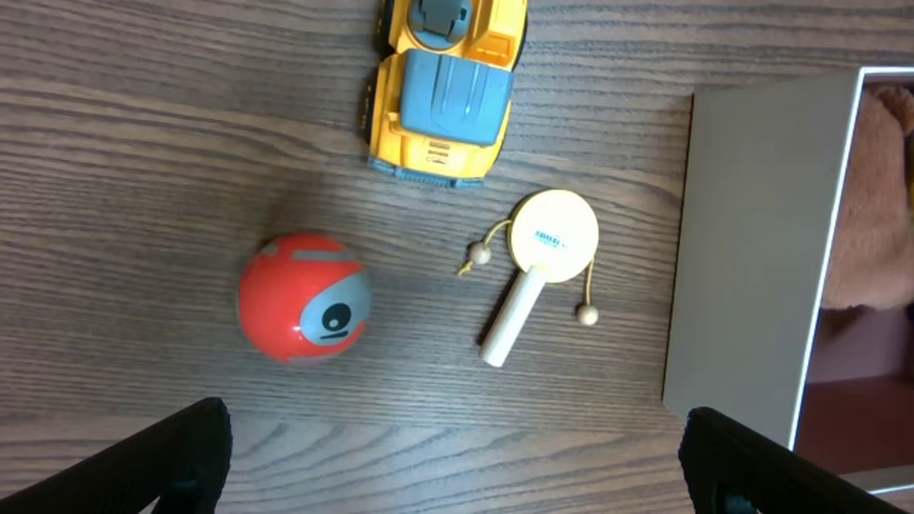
Operator: Turning the picture a quarter turn clockwise, is the red ball then above or below the pale yellow disc toy?
A. below B. above
Robot: B. above
Operator: To push the red ball off the farther of the photo's left and right edges, which side of it do I poke, right or left?
A. right B. left
Robot: B. left
Operator: With pixel x growing to the right, is the gripper's x-coordinate smaller or larger than the pale yellow disc toy's in the camera image?
A. larger B. smaller
Robot: B. smaller
